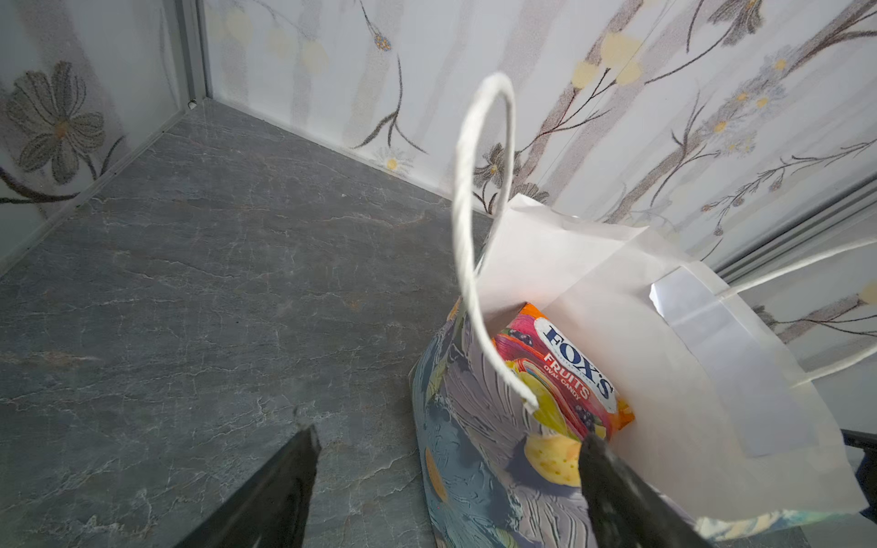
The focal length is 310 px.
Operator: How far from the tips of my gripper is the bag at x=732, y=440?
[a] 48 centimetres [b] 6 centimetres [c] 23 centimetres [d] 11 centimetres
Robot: [c] 23 centimetres
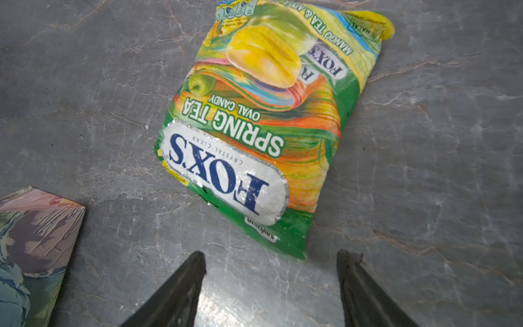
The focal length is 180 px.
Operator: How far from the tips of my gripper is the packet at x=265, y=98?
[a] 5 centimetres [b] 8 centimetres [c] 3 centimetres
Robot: [b] 8 centimetres
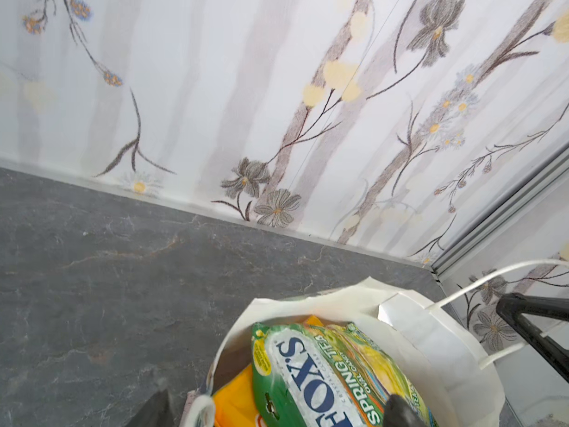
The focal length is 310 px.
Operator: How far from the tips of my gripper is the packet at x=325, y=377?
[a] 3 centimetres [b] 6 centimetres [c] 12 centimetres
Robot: [c] 12 centimetres
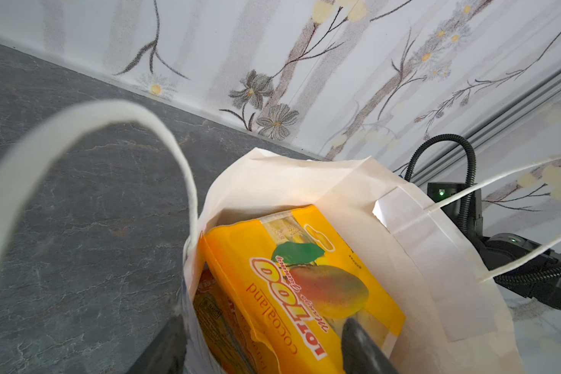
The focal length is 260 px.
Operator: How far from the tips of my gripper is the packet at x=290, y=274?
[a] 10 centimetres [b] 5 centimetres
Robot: [a] 10 centimetres
